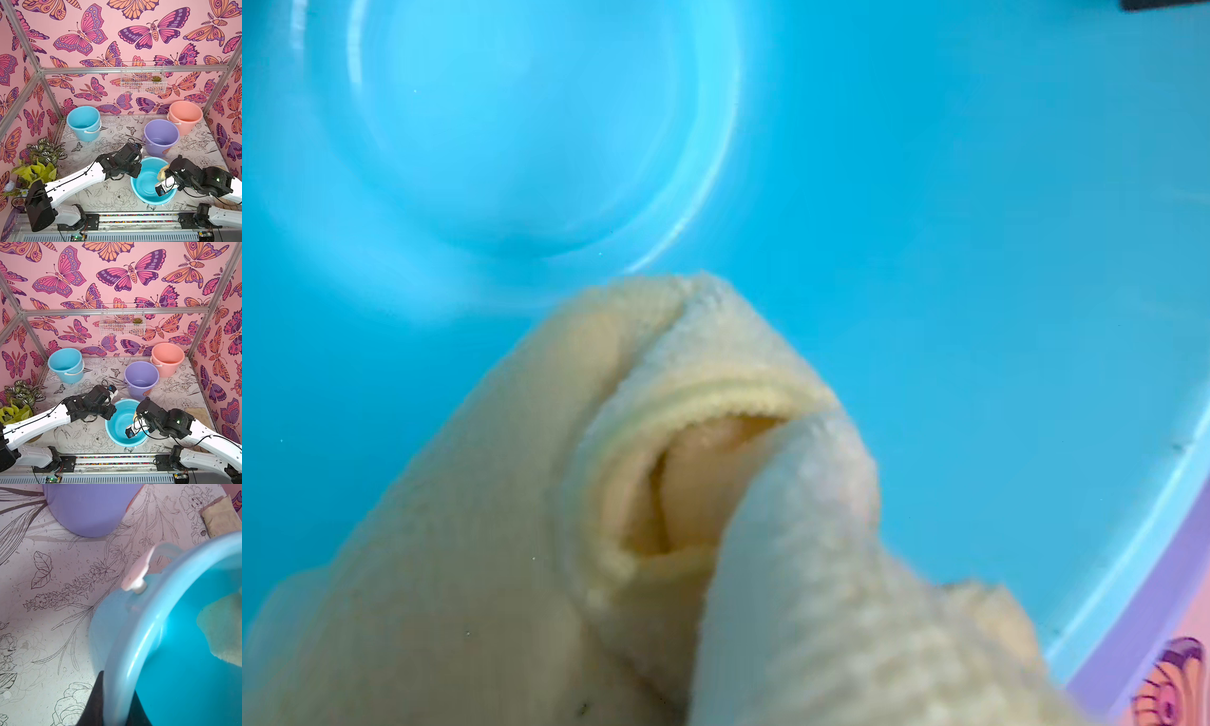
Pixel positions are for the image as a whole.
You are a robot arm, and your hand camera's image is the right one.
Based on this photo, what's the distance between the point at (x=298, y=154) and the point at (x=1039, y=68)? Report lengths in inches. about 7.1 inches
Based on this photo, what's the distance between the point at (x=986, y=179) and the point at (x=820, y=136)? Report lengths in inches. about 2.0 inches
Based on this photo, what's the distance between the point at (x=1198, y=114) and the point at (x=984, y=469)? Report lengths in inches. about 3.2 inches
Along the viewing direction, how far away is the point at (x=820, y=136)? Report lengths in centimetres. about 19.3 centimetres
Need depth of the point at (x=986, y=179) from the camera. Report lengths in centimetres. about 16.3 centimetres
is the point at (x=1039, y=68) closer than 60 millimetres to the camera no
